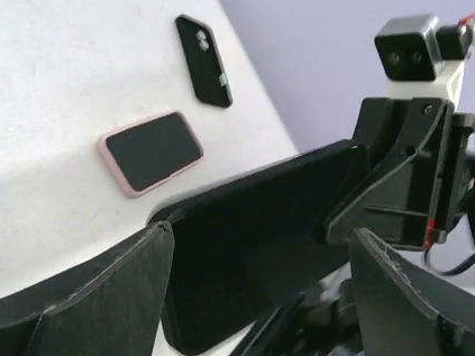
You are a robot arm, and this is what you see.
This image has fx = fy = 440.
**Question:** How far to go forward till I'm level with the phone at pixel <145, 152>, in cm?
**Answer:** Roughly 26.9 cm.

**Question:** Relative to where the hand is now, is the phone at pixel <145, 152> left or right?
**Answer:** For the phone at pixel <145, 152>, it's left.

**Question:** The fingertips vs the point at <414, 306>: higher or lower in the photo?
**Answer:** In the photo, the fingertips appear higher than the point at <414, 306>.

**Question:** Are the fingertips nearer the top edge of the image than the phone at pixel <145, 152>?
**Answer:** No.

